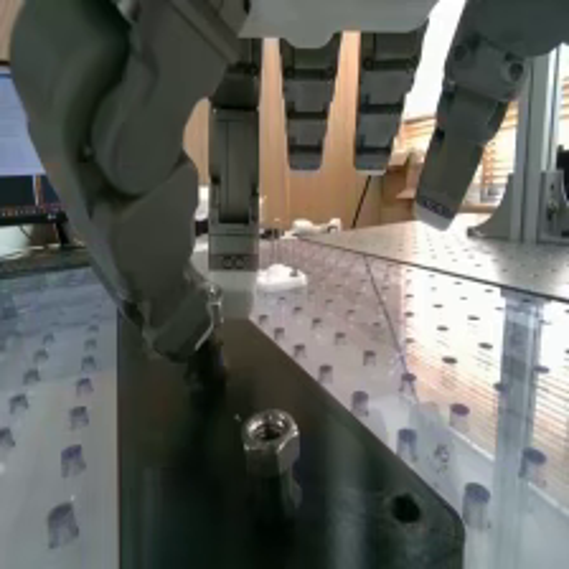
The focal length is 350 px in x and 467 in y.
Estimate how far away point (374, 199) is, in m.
3.347
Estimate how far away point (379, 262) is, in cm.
33.8
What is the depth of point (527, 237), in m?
0.391
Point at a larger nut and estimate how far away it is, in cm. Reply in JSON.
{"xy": [270, 458], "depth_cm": 7.5}
